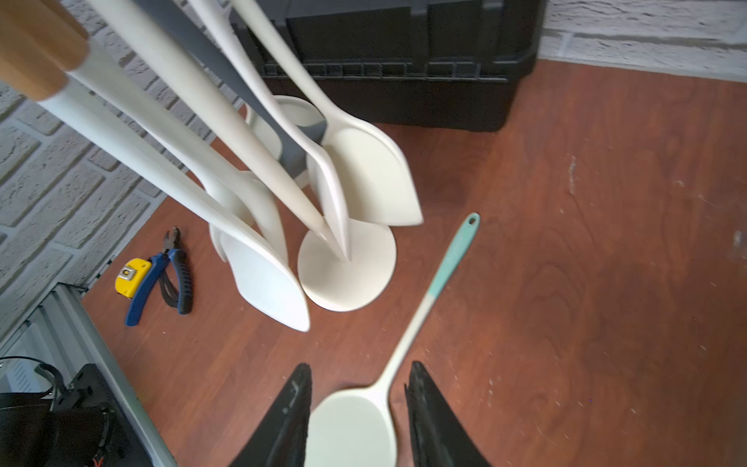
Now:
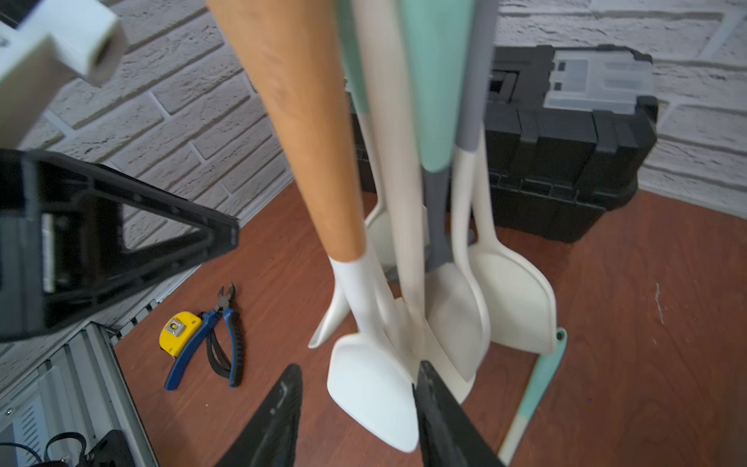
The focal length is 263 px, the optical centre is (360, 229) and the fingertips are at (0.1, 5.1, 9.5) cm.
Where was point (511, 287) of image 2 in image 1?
[369, 161]
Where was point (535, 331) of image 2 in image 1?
[401, 202]
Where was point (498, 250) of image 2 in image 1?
[347, 122]
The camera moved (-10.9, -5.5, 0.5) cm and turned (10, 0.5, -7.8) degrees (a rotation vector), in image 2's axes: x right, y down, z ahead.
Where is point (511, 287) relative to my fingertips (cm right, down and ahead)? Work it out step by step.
In image 1: (369, 161)
Lens distortion: small
Corrected for the turn = (369, 161) rotated by (-10, -0.5, 7.8) degrees = (372, 210)
Shift in x = 372 - 511 = -139 px
Pixels from centre = 372 - 360 = 12 px
Depth = (focal length * move right - pixels from centre * move ahead) / shift = (263 * (-10.9) - 12 * 0.5) / (-139) = (-2866.7 - 6) / (-139) = -2872.7 / (-139) = 20.7 cm
Right of the camera ≈ 12.0 cm
Down from the camera ≈ 4.3 cm
From the fingertips = (right, down, depth) - fingertips = (12.0, 4.3, 20.7) - (0.1, 5.1, 9.5) = (11.9, -0.8, 11.2) cm
Between the fingers? no
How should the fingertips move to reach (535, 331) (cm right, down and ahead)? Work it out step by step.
In image 1: (401, 202)
Lens distortion: small
Corrected for the turn = (401, 202) rotated by (-10, -0.5, 7.8) degrees = (399, 254)
Shift in x = 399 - 535 = -136 px
Pixels from centre = 399 - 360 = 39 px
Depth = (focal length * move right - pixels from centre * move ahead) / shift = (263 * (-10.9) - 39 * 0.5) / (-136) = (-2866.7 - 19.5) / (-136) = -2886.2 / (-136) = 21.2 cm
Right of the camera ≈ 14.2 cm
Down from the camera ≈ 7.7 cm
From the fingertips = (right, down, depth) - fingertips = (14.2, 7.7, 21.2) - (0.1, 5.1, 9.5) = (14.1, 2.6, 11.7) cm
Between the fingers? no
